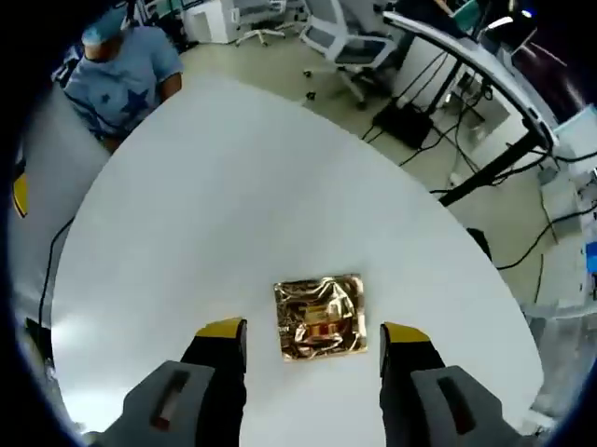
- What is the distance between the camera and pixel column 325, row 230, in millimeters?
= 148
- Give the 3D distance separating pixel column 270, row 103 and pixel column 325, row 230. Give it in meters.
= 0.154
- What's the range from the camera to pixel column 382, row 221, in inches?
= 6.1
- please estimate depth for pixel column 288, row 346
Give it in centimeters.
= 12.4
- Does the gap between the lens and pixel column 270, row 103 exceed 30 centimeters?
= No.
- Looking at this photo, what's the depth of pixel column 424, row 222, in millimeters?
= 157
